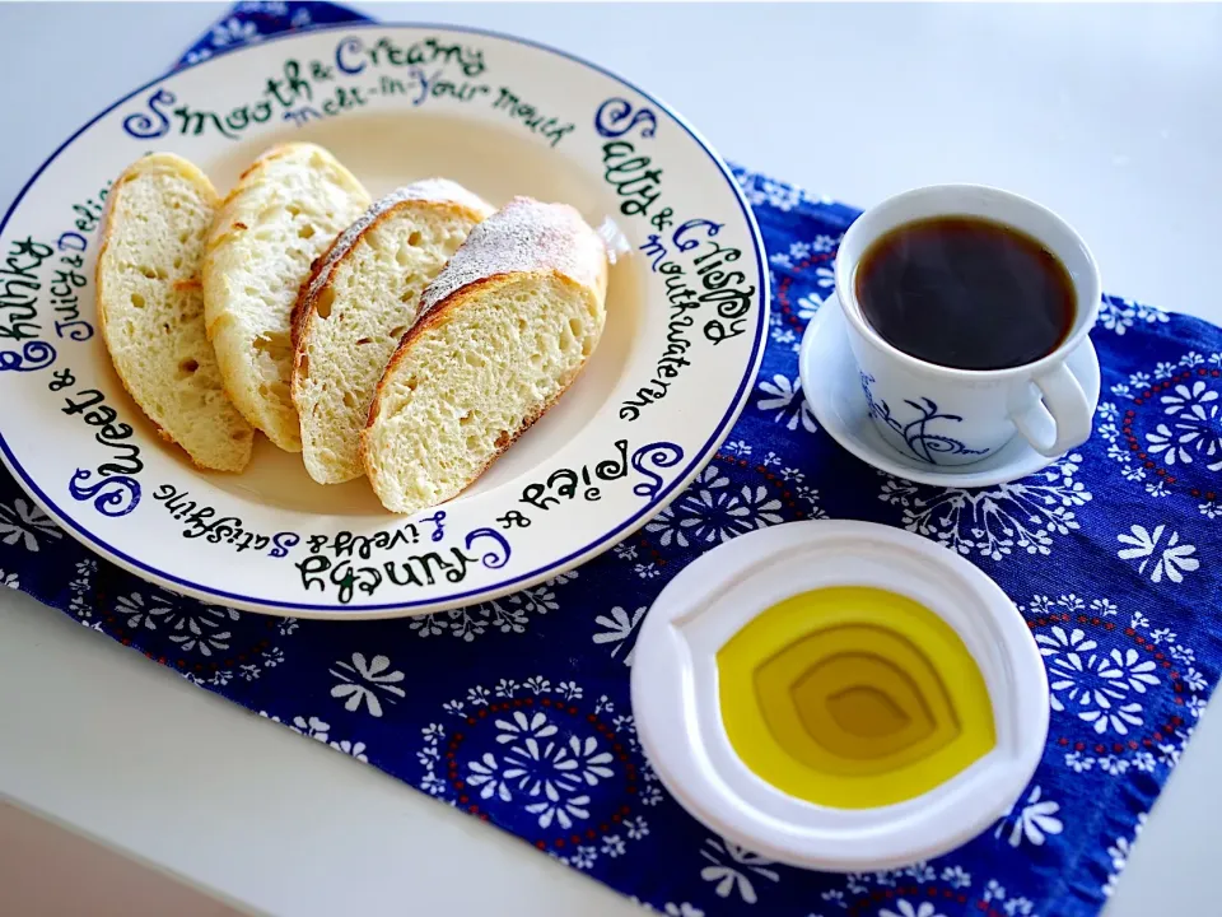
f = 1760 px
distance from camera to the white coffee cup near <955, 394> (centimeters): 52.2
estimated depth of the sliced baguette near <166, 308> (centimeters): 60.0
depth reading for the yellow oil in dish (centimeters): 50.3
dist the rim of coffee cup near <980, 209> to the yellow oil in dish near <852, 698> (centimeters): 16.2
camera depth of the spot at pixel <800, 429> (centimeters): 58.6
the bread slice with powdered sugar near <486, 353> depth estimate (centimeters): 56.5
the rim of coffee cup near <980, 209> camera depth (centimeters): 55.3
